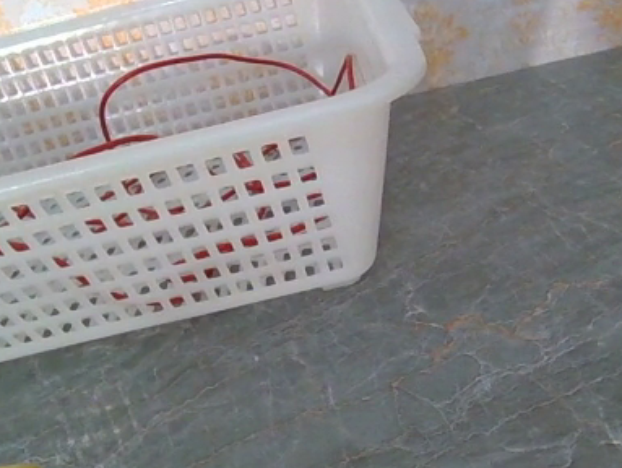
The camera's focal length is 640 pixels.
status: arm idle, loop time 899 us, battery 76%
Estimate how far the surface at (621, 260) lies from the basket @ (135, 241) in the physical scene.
Somewhere around 20.9cm.
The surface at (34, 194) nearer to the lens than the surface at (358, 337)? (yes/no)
yes
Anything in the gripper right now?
No gripper fingers are visible in the shot, and nothing is seen being held.
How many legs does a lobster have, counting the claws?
ten
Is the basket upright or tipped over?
upright
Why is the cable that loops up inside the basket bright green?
It isn't green, the cable looping up in there is red.
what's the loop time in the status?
899 us
